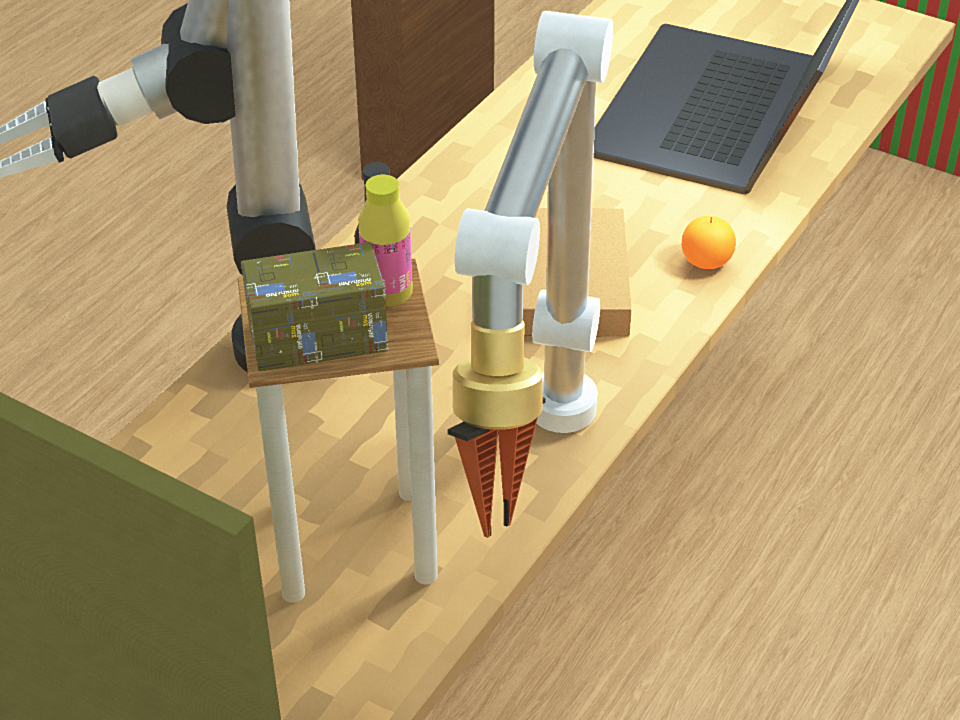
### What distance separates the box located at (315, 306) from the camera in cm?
149

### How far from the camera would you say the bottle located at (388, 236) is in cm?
154

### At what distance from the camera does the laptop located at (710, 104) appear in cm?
238

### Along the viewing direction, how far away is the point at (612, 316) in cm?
202

